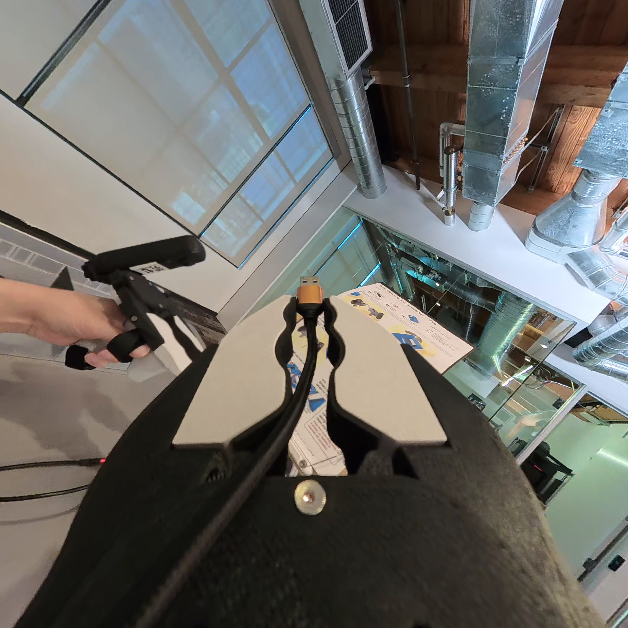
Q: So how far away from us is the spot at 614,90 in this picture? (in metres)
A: 1.296 m
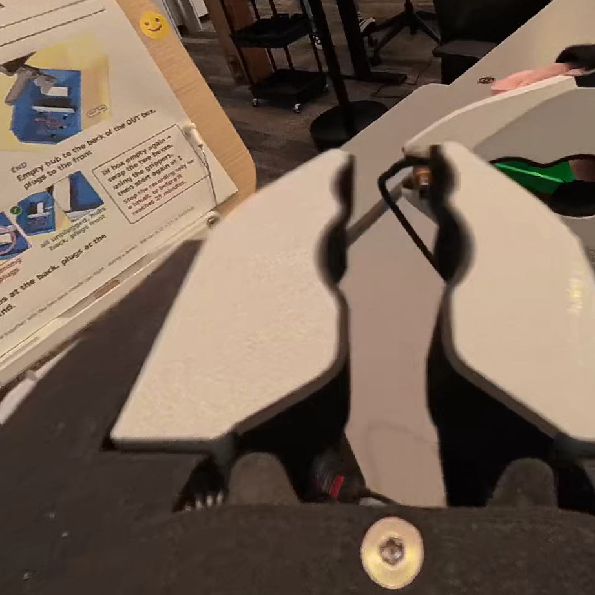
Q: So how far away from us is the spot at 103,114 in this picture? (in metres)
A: 0.442 m
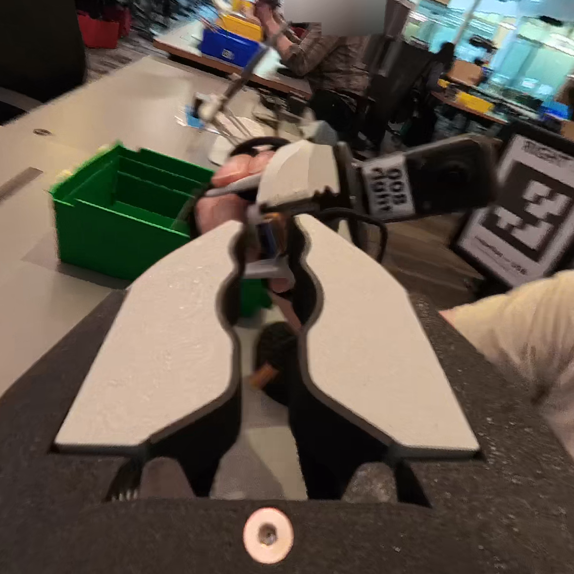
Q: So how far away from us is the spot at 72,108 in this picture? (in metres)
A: 0.979 m
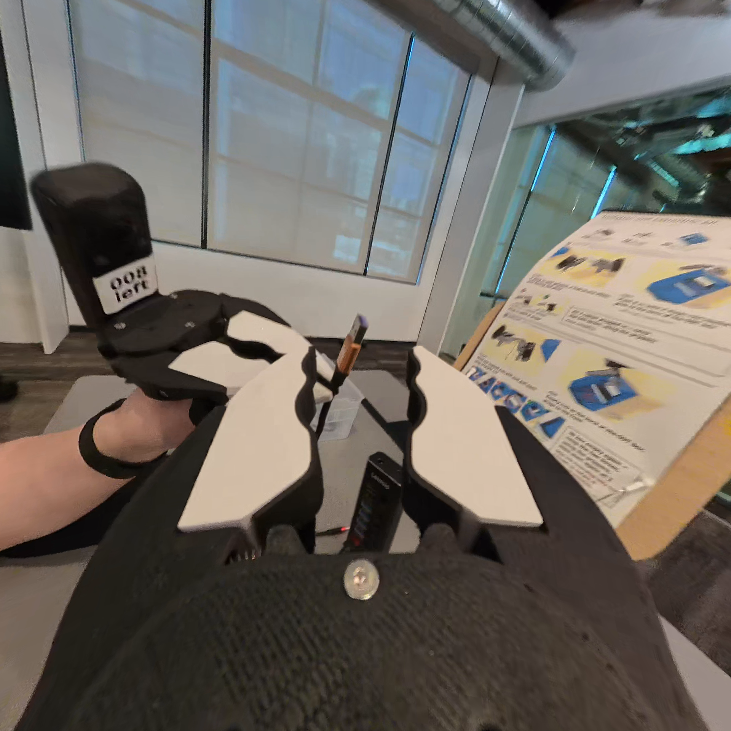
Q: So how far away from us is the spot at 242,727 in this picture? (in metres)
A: 0.037 m
